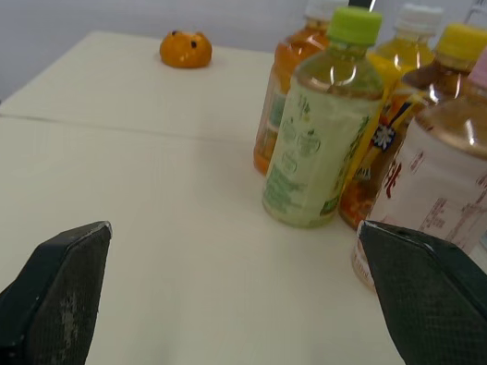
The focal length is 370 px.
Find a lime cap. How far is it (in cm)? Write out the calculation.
Position in the image: (355, 24)
Edge pixels: (332, 20), (378, 30)
Size in the image = sqrt((378 - 332)^2 + (30 - 20)^2) = 47 px
Real size: about 2.9 cm
Depth = focal length * real size / size in the image = 370 * 2.9 / 47 = 22.8 cm
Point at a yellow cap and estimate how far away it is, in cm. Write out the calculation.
Position in the image: (461, 41)
Edge pixels: (463, 59), (470, 26)
Size in the image = sqrt((470 - 463)^2 + (59 - 26)^2) = 34 px
Real size: about 2.1 cm
Depth = focal length * real size / size in the image = 370 * 2.1 / 34 = 22.9 cm
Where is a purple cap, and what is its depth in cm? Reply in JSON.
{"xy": [484, 75], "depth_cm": 19.0}
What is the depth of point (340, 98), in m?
0.235
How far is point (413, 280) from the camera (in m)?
0.078
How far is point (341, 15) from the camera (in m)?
0.223
